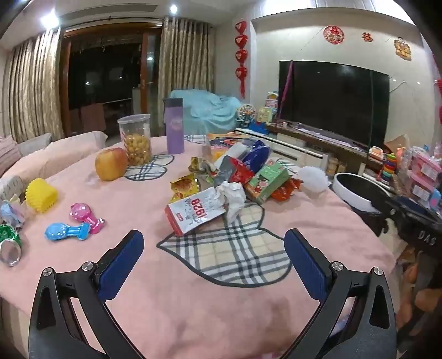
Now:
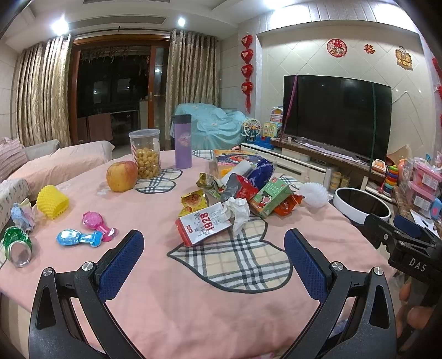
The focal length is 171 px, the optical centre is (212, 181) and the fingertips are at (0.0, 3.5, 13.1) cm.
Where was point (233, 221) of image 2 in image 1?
[228, 207]
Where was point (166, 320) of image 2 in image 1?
[159, 318]
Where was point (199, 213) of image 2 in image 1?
[190, 199]
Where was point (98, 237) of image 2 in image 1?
[86, 230]
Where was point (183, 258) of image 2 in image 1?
[174, 249]
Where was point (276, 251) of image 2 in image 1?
[275, 240]
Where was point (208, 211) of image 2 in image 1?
[199, 196]
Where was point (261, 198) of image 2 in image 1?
[257, 182]
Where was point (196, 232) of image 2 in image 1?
[187, 221]
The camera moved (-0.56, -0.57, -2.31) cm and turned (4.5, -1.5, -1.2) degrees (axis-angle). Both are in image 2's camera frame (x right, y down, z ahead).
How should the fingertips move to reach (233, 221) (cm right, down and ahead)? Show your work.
In image 1: (228, 207)
Lens distortion: small
With the camera's turn undone = (228, 207) rotated by (-4.5, 1.5, 1.2) degrees = (232, 221)
Parallax in x = 232 - 233 = -1 px, too small to triangulate
Estimated depth ~ 29.3 cm
Right of the camera = (x - centre x) * depth / focal length = (233 - 212) * 29.3 / 171 = 3.6 cm
Down from the camera = (y - centre y) * depth / focal length = (221 - 181) * 29.3 / 171 = 6.9 cm
From the fingertips = (right, down, depth) - fingertips = (3.6, 6.9, 29.3) - (0.0, 3.5, 13.1) = (3.6, 3.4, 16.2) cm
If I closed now, would that point be between the fingertips? no
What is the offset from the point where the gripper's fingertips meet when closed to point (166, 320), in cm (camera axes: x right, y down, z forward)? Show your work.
In image 1: (159, 318)
Lens distortion: large, but it mostly cancels out here
With the camera's turn undone = (159, 318) rotated by (-4.5, 1.5, 1.2) degrees = (157, 339)
Parallax in y = 339 - 320 = 19 px
Pixels from centre = 339 - 181 = 158 px
Depth = (focal length * move down - pixels from centre * move ahead) / parallax = (171 * (-0.57) - 158 * (-2.31)) / 19 = (-97.47 - (-364.98)) / 19 = 267.51 / 19 = 14.1 cm
Right of the camera ~ -5.3 cm
Down from the camera ~ 15.8 cm
From the fingertips = (right, down, depth) - fingertips = (-5.3, 15.8, 14.1) - (0.0, 3.5, 13.1) = (-5.3, 12.3, 1.0) cm
If I closed now, would that point be between the fingertips? no
